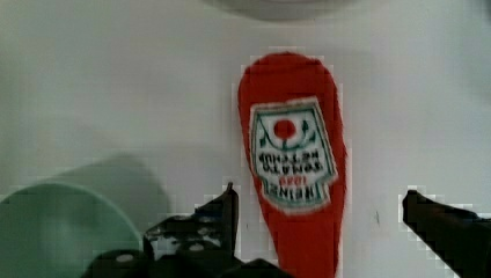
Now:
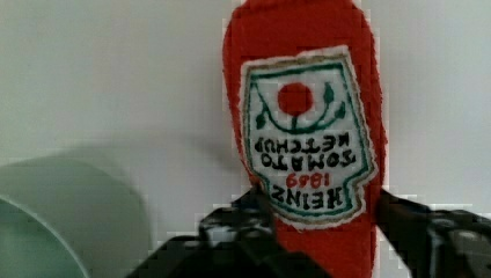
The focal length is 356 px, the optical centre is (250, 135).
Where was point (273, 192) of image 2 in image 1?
moved
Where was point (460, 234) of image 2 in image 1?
on the gripper
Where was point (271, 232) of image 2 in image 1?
on the gripper
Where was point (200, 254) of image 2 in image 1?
on the gripper
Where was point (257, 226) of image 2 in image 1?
on the gripper
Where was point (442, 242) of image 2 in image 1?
on the gripper
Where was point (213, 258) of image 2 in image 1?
on the gripper
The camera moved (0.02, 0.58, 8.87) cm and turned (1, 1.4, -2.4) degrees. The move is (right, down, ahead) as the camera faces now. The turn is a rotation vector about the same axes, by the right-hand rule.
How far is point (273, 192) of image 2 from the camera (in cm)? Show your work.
In image 1: it moved, so can't triangulate
Depth ≈ 14.2 cm
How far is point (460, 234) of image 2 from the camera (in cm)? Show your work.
In image 1: it moves with the camera, so can't triangulate
Depth ≈ 11.2 cm
